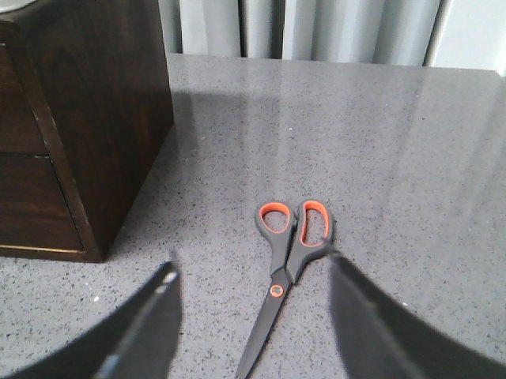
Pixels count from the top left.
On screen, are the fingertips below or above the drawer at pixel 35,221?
Below.
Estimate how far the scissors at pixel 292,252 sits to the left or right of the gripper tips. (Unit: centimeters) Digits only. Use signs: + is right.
3.5
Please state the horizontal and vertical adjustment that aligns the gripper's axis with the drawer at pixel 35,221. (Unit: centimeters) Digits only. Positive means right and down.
(-17.6, 7.1)
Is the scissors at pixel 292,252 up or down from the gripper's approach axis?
down
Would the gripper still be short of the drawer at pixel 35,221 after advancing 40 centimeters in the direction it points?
Nope.
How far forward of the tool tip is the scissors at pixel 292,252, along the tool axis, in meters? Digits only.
0.202
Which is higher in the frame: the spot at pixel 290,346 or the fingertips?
The fingertips.
